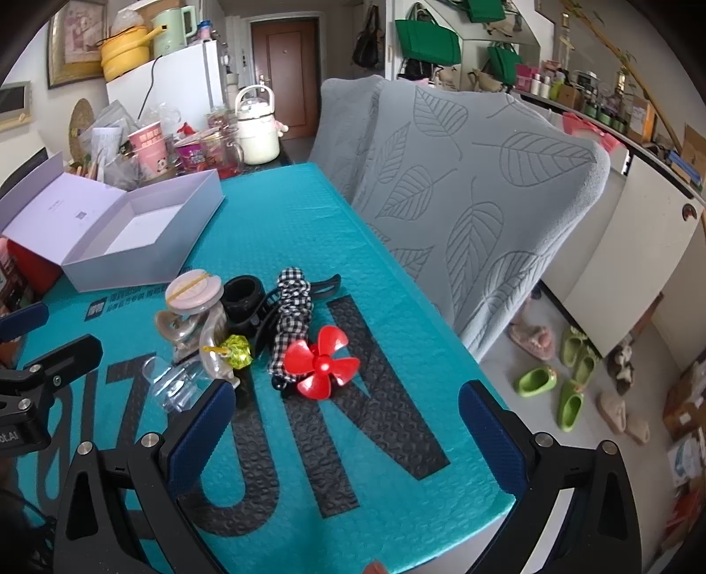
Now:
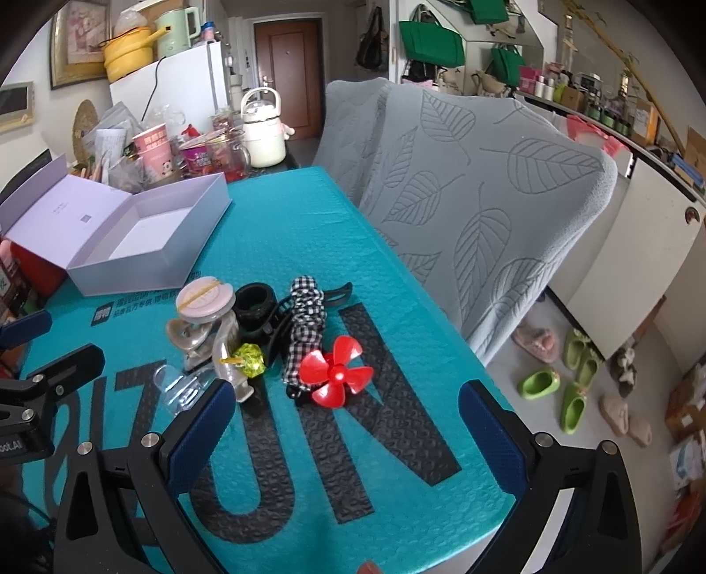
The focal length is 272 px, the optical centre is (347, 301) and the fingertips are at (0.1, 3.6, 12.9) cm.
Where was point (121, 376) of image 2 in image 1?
[112, 369]
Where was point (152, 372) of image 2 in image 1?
[142, 365]
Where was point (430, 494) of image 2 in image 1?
[417, 489]
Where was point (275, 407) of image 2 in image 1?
[261, 399]
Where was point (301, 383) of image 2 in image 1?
[286, 374]
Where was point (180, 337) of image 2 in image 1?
[168, 329]
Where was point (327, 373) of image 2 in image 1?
[312, 363]
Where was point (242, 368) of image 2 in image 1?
[227, 359]
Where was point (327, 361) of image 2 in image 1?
[312, 352]
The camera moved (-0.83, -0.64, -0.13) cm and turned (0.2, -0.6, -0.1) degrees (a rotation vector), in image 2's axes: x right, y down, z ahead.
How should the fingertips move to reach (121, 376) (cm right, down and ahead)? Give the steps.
Match in image 1: (112, 369)
Lens distortion: too large to triangulate
Depth ~ 19.8 cm
Right of the camera ~ -23.0 cm
Down from the camera ~ 7.7 cm
From the fingertips = (right, down, depth) - fingertips = (-23.0, 7.7, 19.8) - (0.1, 3.6, 12.9) = (-23.1, 4.1, 6.9) cm
Between the fingers? no
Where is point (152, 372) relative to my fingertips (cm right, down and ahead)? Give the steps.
Match in image 1: (142, 365)
Lens distortion: too large to triangulate
Depth ~ 20.5 cm
Right of the camera ~ -18.5 cm
Down from the camera ~ 6.8 cm
From the fingertips = (right, down, depth) - fingertips = (-18.5, 6.8, 20.5) - (0.1, 3.6, 12.9) = (-18.6, 3.2, 7.6) cm
Between the fingers? no
